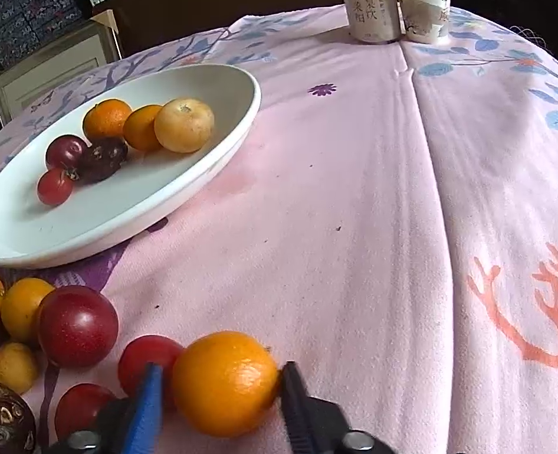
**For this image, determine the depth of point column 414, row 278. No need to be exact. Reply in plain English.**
The distance from the camera to point column 414, row 278 is 15 cm.

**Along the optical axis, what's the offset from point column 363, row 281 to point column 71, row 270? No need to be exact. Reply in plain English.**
In this image, point column 71, row 270 is behind point column 363, row 281 by roughly 4 cm.

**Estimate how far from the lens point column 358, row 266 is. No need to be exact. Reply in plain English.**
Looking through the camera, point column 358, row 266 is about 16 cm away.

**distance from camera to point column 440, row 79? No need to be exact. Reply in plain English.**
Looking through the camera, point column 440, row 79 is about 28 cm away.

